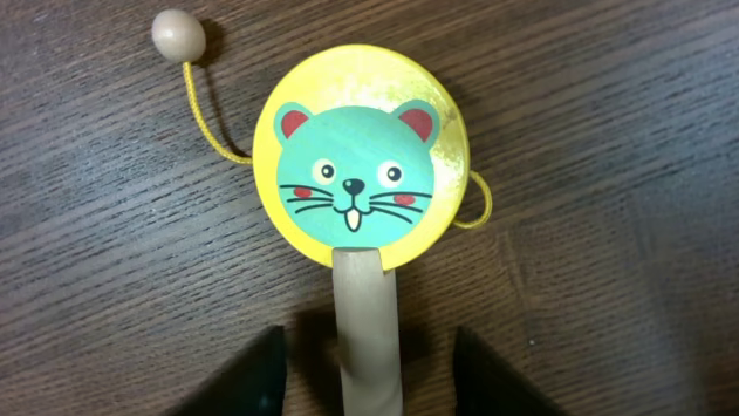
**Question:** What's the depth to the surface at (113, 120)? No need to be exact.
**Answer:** Looking through the camera, the surface at (113, 120) is about 10cm away.

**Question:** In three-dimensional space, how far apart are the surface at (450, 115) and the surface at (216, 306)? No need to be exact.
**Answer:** A string stretched from the surface at (450, 115) to the surface at (216, 306) would measure 8cm.

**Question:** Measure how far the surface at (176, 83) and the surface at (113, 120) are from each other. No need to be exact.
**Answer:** Straight-line distance, the surface at (176, 83) to the surface at (113, 120): 2cm.

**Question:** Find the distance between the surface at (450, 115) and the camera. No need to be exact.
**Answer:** From where the picture was taken, the surface at (450, 115) is about 8cm away.

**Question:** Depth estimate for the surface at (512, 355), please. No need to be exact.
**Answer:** The range from the camera to the surface at (512, 355) is 11cm.

